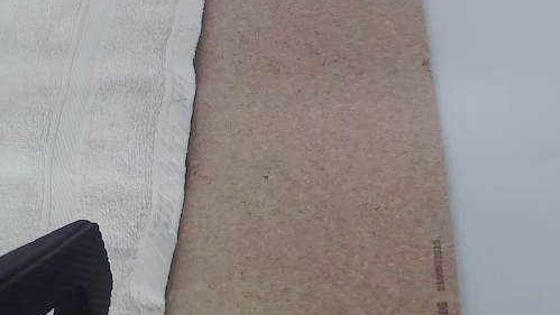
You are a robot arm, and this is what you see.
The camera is 0.28 m above the table.
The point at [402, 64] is 0.00 m above the table.
